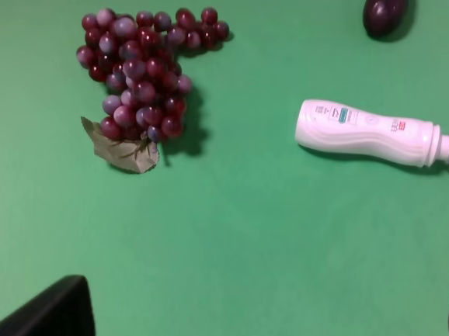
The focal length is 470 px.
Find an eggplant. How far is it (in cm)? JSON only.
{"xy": [384, 14], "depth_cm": 42.5}
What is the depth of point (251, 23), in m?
0.459
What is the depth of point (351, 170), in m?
0.384
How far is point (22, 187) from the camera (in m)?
0.363
